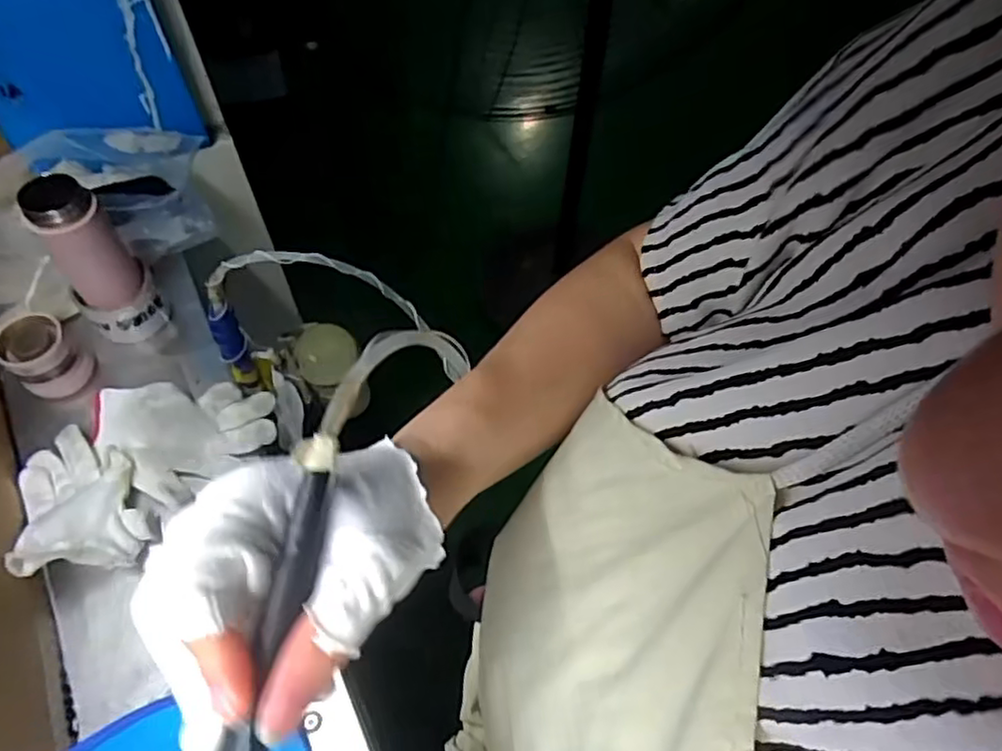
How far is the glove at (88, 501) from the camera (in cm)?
60.7
